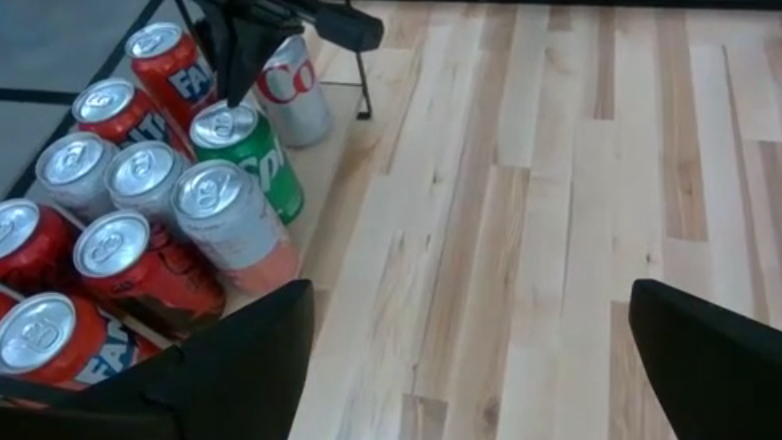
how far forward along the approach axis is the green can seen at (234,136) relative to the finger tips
0.308 m

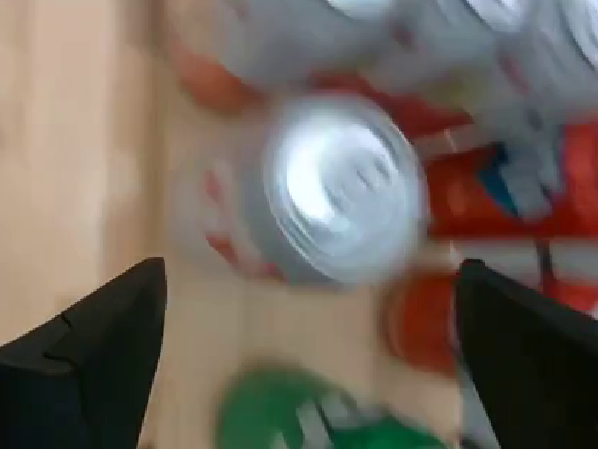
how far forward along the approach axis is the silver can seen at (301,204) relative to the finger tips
0.031 m

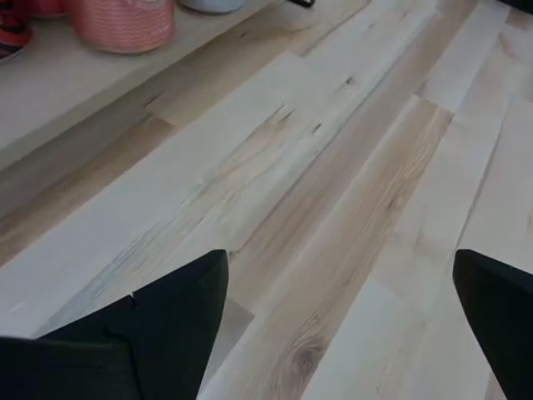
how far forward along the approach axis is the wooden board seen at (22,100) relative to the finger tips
0.113 m

